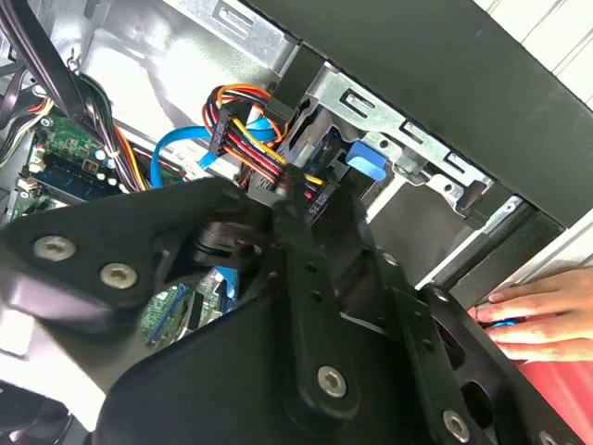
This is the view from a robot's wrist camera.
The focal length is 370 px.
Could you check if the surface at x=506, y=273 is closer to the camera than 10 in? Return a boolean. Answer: true
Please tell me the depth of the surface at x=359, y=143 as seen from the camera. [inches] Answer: It's about 5.8 in away.
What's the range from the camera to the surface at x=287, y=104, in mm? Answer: Somewhere near 123 mm.
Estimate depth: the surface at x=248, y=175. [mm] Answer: The camera is 238 mm from the surface at x=248, y=175.
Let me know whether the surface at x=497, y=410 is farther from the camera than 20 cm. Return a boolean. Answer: false
